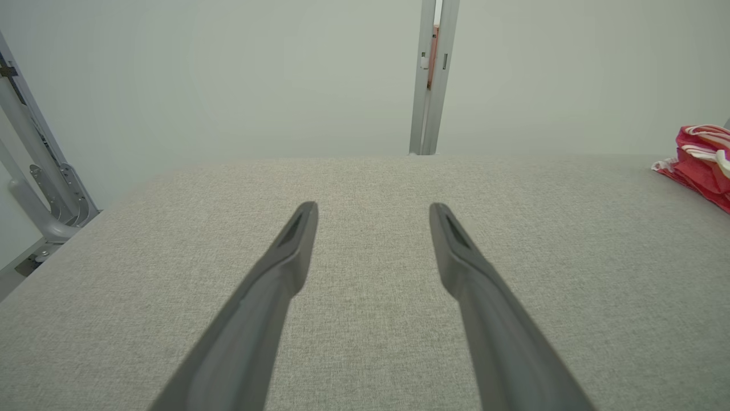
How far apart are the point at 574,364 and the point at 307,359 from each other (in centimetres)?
18.8

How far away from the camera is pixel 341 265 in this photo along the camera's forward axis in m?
0.258

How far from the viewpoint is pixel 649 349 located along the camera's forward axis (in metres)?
0.195

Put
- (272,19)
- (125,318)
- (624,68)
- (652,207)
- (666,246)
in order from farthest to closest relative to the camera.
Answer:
(624,68)
(272,19)
(652,207)
(666,246)
(125,318)

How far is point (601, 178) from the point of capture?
16.06 inches

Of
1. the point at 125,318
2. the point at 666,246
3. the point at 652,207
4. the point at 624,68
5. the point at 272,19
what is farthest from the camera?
the point at 624,68

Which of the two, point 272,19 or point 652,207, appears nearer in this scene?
point 652,207

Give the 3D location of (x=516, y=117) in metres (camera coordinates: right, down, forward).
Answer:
(0.415, -0.217, 0.750)

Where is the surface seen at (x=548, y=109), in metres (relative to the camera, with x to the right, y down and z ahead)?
(0.499, -0.236, 0.742)

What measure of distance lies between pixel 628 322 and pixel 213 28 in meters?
0.834

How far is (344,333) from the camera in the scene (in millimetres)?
207

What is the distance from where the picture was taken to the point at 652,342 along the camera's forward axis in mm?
198

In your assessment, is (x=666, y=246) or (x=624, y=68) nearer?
(x=666, y=246)

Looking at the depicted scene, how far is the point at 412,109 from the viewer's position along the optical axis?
2.418 ft

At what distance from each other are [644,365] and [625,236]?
0.156 m

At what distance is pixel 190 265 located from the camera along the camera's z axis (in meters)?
0.261

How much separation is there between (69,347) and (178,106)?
0.661 metres

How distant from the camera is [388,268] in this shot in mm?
255

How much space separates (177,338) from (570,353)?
289 mm

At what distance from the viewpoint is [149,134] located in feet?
2.403

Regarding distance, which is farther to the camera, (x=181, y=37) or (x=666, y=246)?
(x=181, y=37)

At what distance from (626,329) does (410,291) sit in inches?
6.70

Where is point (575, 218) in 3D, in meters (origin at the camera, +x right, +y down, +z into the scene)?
(0.244, 0.026, 0.315)
